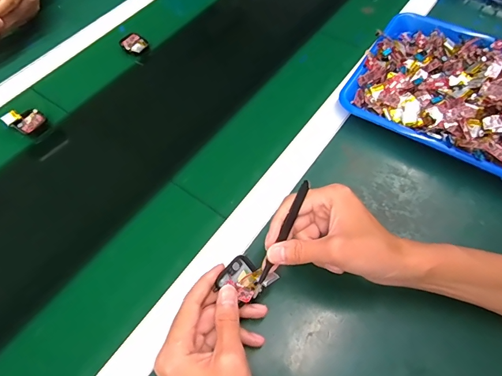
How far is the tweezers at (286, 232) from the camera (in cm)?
34.4
